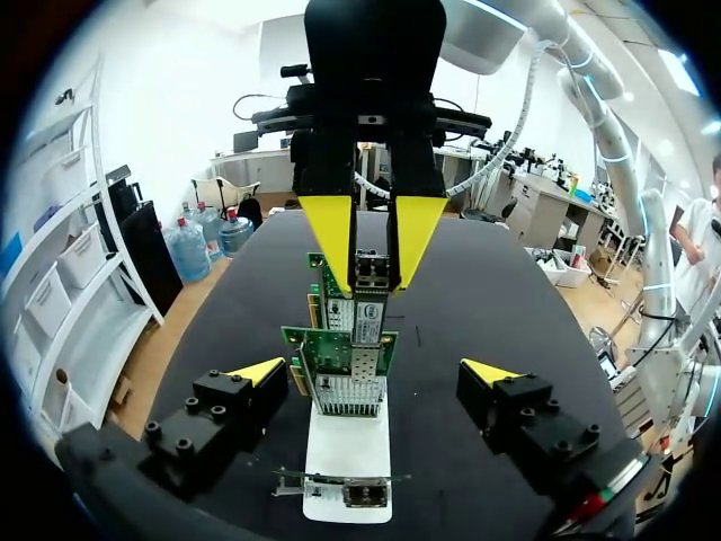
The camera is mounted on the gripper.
**Question:** I'm trying to tell which is farther from the camera, the spot at pixel (522, 347) or the spot at pixel (462, 224). Tell me briefly.
**Answer:** The spot at pixel (462, 224) is further.

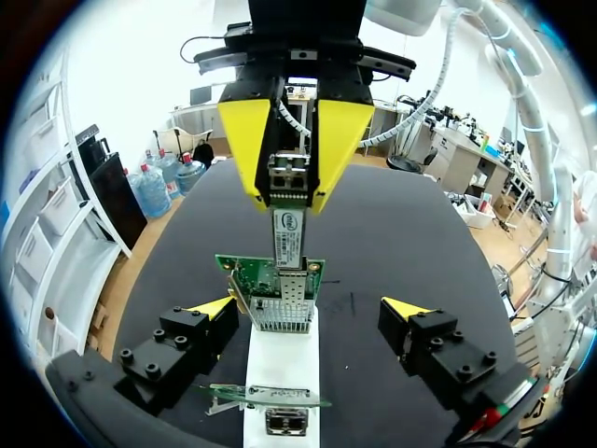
**Question:** I'm trying to tell which is farther from the camera, the spot at pixel (373, 381) or the spot at pixel (191, 153). Tell me briefly.
**Answer:** The spot at pixel (191, 153) is further.

